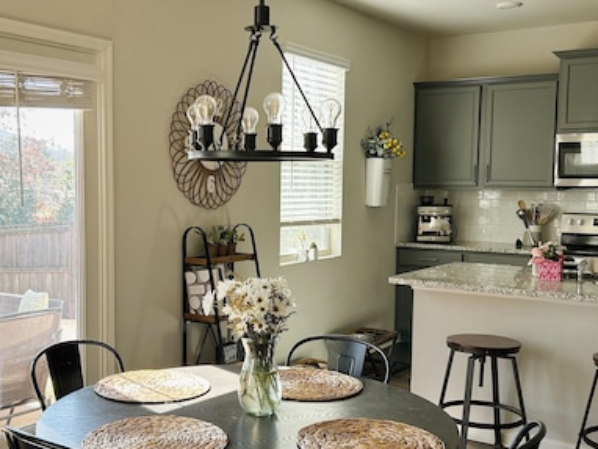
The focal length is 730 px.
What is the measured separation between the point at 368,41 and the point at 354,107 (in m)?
0.60

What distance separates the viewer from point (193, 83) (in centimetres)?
425

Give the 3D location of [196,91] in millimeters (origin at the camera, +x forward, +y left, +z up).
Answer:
(4274, 606, 784)

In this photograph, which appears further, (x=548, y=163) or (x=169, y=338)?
(x=548, y=163)

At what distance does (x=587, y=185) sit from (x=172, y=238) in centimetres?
366

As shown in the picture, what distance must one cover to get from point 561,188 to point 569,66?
3.31 feet

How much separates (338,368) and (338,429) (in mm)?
882

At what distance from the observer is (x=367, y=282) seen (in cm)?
629

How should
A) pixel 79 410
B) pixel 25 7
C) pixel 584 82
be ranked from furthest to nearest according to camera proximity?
pixel 584 82, pixel 25 7, pixel 79 410

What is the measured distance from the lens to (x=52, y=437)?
2.10 metres

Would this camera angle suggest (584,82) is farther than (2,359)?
Yes

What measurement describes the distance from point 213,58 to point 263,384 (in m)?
2.62

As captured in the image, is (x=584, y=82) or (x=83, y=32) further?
(x=584, y=82)

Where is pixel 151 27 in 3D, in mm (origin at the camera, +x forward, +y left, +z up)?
(3938, 807, 1075)

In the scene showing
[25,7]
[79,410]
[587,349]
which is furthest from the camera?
[587,349]

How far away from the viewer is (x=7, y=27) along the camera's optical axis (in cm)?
315

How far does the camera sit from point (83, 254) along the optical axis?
11.7ft

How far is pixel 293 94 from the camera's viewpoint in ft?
17.2

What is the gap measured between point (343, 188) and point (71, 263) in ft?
9.05

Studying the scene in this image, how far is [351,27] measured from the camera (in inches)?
230

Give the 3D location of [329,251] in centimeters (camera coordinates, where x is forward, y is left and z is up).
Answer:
(583, -24, -21)

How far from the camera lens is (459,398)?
14.5ft

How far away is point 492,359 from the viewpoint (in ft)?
13.1
